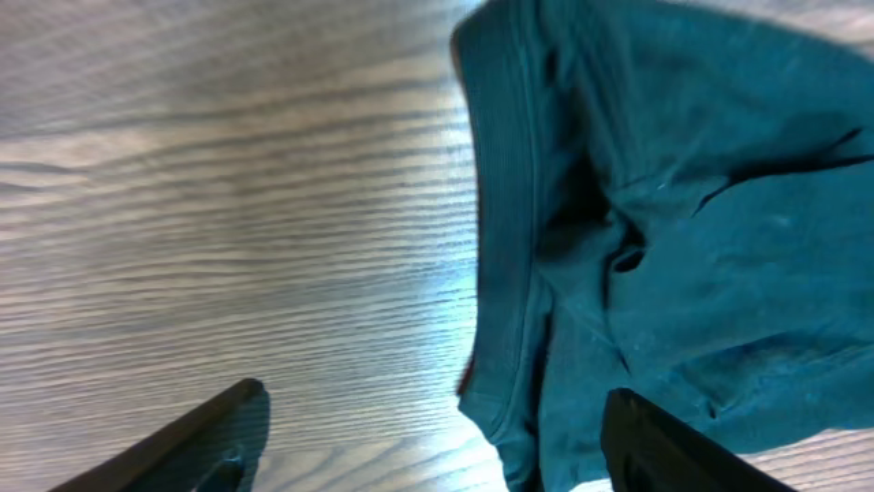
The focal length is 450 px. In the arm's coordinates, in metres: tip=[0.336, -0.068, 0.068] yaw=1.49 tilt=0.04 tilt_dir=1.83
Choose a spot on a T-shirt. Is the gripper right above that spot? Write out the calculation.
T-shirt: at (699, 253)
Where the gripper would land: (429, 246)
Error right in the picture ≈ 0.093 m
Error up in the picture ≈ 0.005 m
Picture right, in the arm's axes = (cos(yaw), sin(yaw)) = (cos(1.49), sin(1.49)) = (0.081, 0.997)
Picture up, in the arm's axes = (-sin(yaw), cos(yaw)) = (-0.997, 0.081)
Move = error right × picture right + error up × picture up = 0.093 × (0.081, 0.997) + 0.005 × (-0.997, 0.081) = (0.003, 0.093) m
Target = tip + move = (0.336, -0.068) + (0.003, 0.093) = (0.339, 0.025) m
Length of the move = √(0.003² + 0.093²) = 0.093 m
Lined up (within 0.02 m)? 0.093 ≥ 0.02, so no
